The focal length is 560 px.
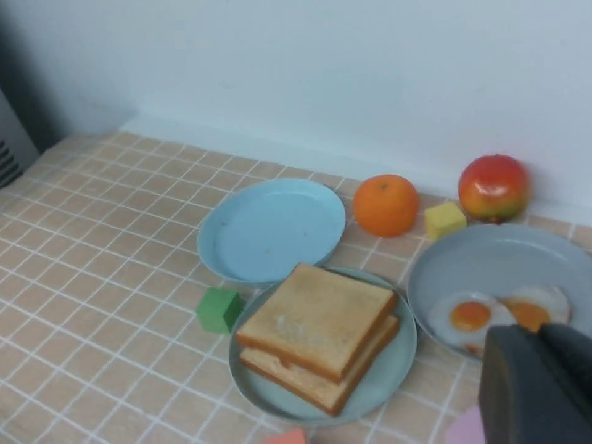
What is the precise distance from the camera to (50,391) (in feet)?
1.939

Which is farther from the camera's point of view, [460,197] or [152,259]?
[152,259]

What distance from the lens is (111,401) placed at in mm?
565

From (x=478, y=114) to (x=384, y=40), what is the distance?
13.6cm

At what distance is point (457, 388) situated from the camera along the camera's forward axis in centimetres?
49.7

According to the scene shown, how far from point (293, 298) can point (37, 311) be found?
0.338m

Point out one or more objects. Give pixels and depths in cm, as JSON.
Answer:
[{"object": "sandwich", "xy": [318, 317], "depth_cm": 53.4}]

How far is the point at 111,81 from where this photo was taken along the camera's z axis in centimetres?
101.7

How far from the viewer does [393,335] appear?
0.544 meters

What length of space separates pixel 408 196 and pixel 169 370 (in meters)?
0.321

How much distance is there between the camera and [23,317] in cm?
68.5

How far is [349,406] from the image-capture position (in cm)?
50.3

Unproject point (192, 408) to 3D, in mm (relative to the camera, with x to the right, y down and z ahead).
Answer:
(-99, 180, 539)

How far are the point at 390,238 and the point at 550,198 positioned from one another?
0.193 meters

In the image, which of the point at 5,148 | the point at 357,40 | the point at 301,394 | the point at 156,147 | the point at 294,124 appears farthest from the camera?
the point at 5,148

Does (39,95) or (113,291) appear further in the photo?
(39,95)

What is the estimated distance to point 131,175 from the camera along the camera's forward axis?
877mm

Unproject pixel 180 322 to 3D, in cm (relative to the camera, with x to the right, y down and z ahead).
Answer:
(-12.8, 11.3, 62.6)
